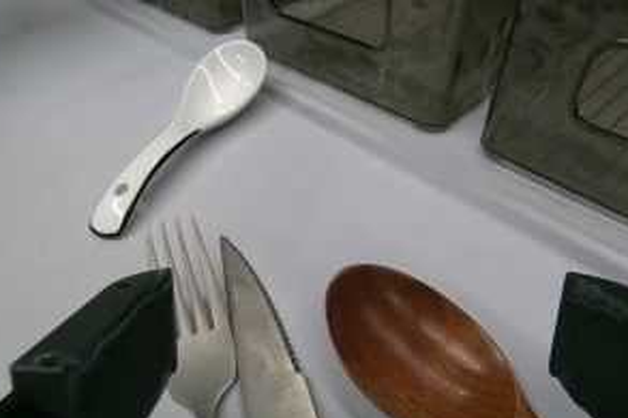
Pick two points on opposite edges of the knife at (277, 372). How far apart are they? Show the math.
Actual size ≈ 1.9 cm
Opposite edges: (239, 379), (299, 369)
Apparent size = √((299 − 239)² + (379 − 369)²) = 61 px
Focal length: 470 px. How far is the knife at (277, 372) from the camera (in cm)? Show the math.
Depth = focal length × actual size / apparent size = 470 × 1.9 / 61 = 14.6 cm
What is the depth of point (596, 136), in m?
0.171
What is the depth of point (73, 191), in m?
0.215
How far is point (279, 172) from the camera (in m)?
0.215
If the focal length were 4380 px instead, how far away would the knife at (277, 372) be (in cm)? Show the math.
Depth = focal length × actual size / apparent size = 4380 × 1.9 / 61 = 136.4 cm
